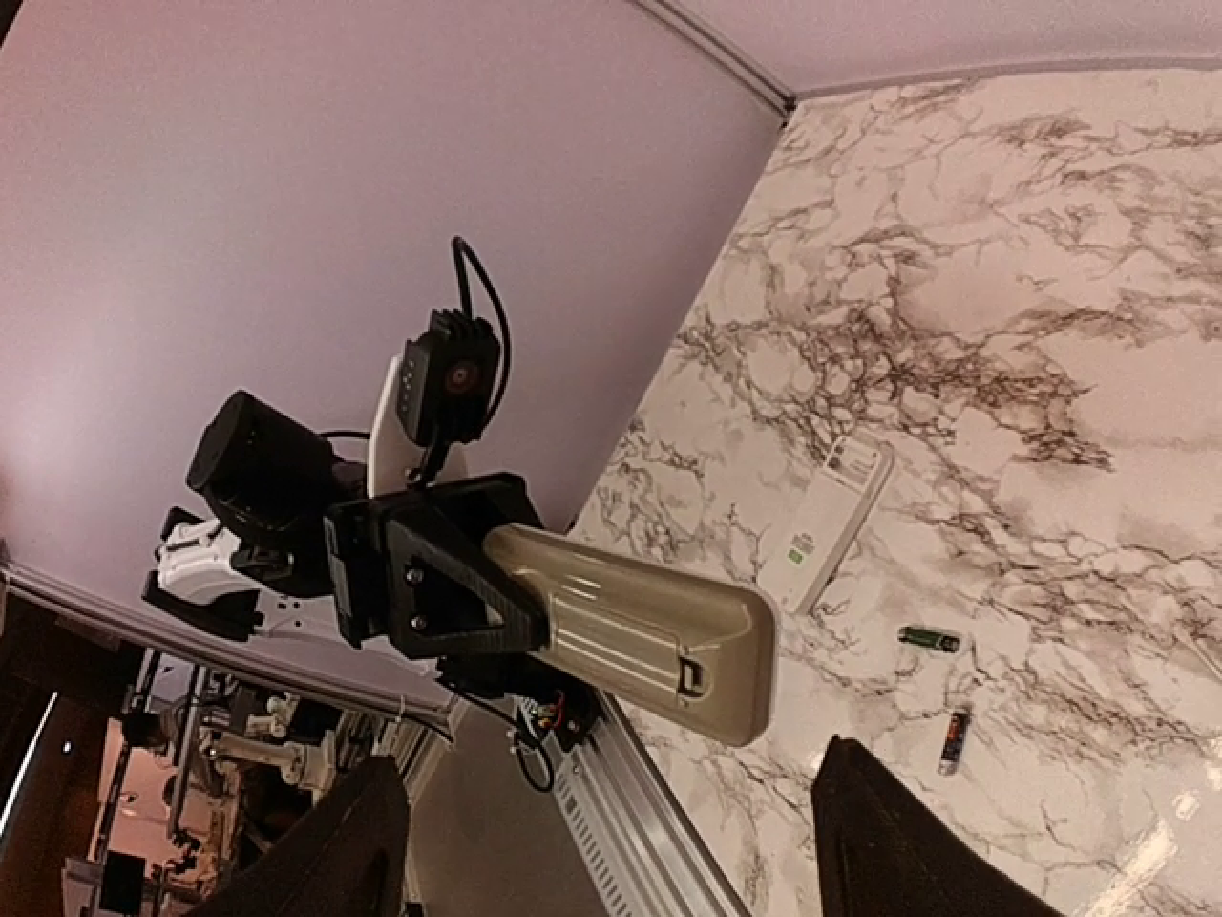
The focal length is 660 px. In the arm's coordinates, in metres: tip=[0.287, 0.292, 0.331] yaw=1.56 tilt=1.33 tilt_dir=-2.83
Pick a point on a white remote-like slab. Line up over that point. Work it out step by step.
White remote-like slab: at (842, 495)
Spot straight below the gripper: (1094, 794)
Error right in the image ≈ -0.105 m
Error up in the image ≈ 0.257 m
Image right, in the arm's axes = (cos(yaw), sin(yaw)) = (cos(1.56), sin(1.56)) = (0.011, 1.000)
Image up, in the arm's axes = (-sin(yaw), cos(yaw)) = (-1.000, 0.011)
Move = error right × image right + error up × image up = -0.105 × (0.011, 1.000) + 0.257 × (-1.000, 0.011) = (-0.258, -0.102) m
Target = tip + move = (0.287, 0.292) + (-0.258, -0.102) = (0.029, 0.190) m
Length of the move = √((-0.258)² + (-0.102)²) = 0.277 m
Lined up before moving (within 0.02 m)? 0.277 ≥ 0.02, so no
